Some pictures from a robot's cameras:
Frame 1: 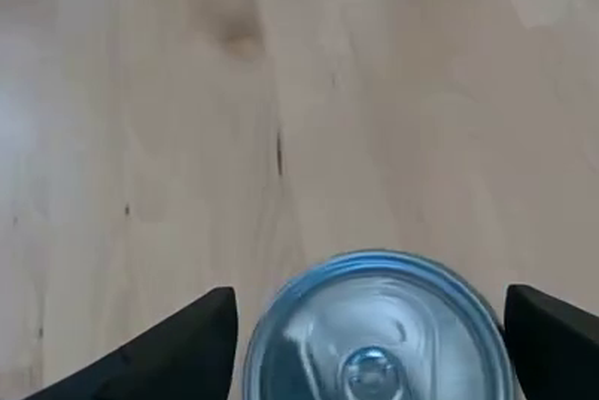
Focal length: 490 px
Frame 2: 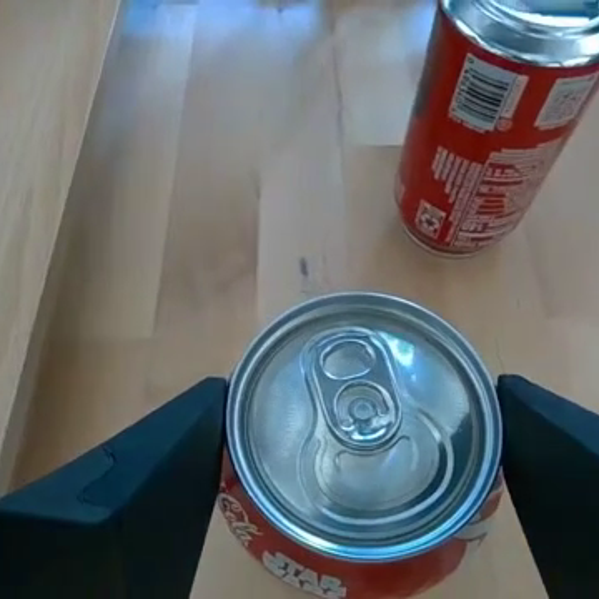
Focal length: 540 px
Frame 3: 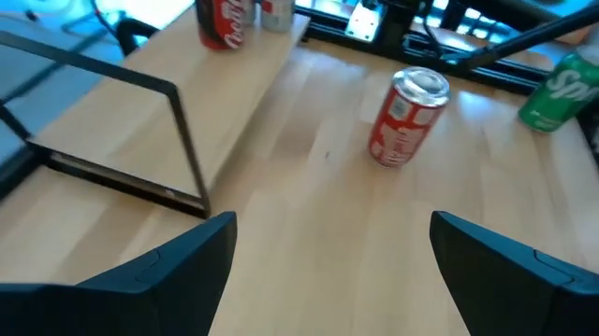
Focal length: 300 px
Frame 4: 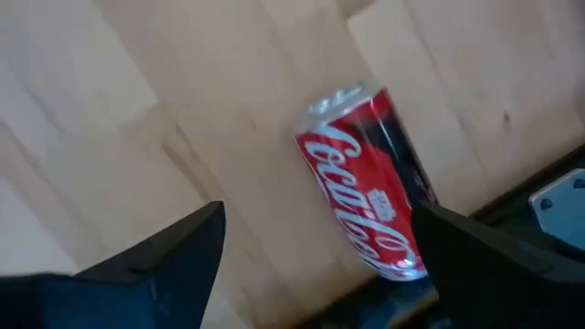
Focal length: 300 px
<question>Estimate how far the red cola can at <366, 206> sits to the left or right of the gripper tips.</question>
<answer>Right 3 centimeters</answer>
